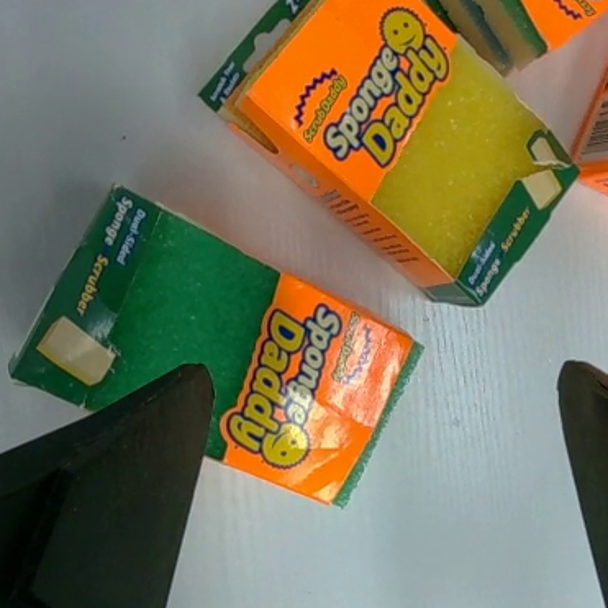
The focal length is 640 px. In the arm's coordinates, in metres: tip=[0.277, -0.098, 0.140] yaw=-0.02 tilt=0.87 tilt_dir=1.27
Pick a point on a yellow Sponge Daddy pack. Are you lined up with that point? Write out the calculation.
Yellow Sponge Daddy pack: pixel (372, 104)
Spot straight below the gripper: (316, 344)
Error right in the image ≈ 0.020 m
Error up in the image ≈ 0.083 m
Image right, in the arm's axes = (cos(yaw), sin(yaw)) = (cos(-0.02), sin(-0.02)) = (1.000, -0.020)
Image up, in the arm's axes = (-sin(yaw), cos(yaw)) = (0.020, 1.000)
Move = error right × image right + error up × image up = 0.020 × (1.000, -0.020) + 0.083 × (0.020, 1.000) = (0.022, 0.083) m
New position = tip + move = (0.277, -0.098) + (0.022, 0.083) = (0.299, -0.015) m
Length of the move = √(0.022² + 0.083²) = 0.086 m
Lined up (within 0.02 m)? 0.086 ≥ 0.02, so no
